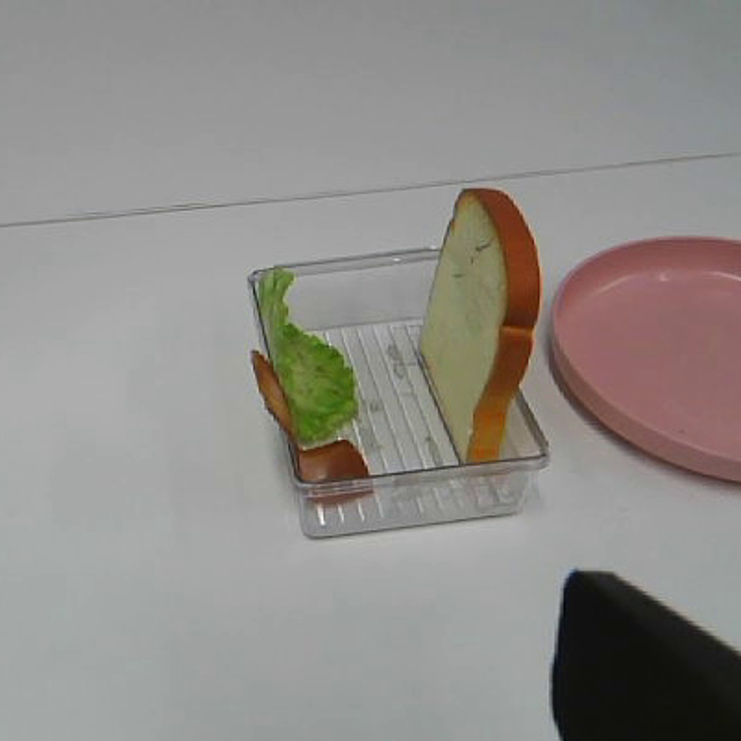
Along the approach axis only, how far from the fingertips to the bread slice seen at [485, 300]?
36.0 cm
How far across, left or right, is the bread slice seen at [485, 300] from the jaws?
right: 13.2 cm
